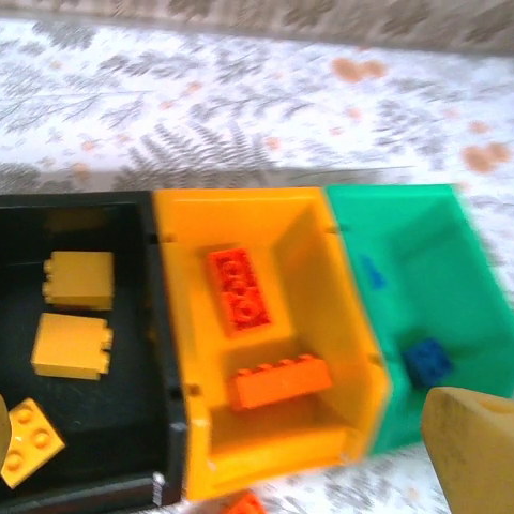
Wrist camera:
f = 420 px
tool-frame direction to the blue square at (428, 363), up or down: down
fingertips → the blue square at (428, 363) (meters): 0.29
